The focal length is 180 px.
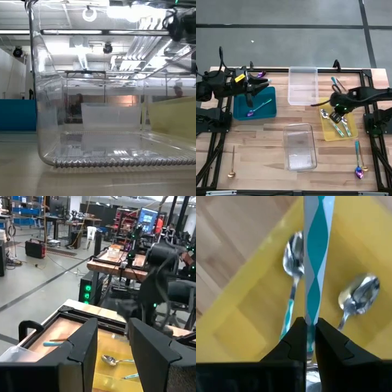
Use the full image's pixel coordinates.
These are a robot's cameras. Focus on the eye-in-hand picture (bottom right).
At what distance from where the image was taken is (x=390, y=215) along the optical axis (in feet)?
0.720

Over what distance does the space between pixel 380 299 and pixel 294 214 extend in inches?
6.22

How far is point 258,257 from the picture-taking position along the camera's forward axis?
9.27 inches

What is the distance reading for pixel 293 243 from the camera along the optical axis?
21.4 cm

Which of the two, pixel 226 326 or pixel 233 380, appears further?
pixel 226 326

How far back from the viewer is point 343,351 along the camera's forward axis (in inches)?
2.53

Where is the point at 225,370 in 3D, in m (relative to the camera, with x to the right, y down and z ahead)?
(-0.014, 0.015, 0.035)

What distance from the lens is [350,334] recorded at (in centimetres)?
23.7

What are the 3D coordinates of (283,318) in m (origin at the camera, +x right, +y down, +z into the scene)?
(-0.014, 0.033, 0.240)

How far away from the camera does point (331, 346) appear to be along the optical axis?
6.9 cm

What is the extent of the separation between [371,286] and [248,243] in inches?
6.53

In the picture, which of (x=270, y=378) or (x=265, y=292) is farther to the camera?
(x=265, y=292)

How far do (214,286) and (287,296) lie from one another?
4.04 inches

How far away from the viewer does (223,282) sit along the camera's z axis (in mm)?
242

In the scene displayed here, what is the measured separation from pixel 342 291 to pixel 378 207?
0.376 feet

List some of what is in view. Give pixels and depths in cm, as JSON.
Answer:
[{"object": "teal-and-white striped handle", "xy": [312, 255], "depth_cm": 7.4}]

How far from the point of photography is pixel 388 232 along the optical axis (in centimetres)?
22.1

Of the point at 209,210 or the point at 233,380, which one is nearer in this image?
the point at 233,380
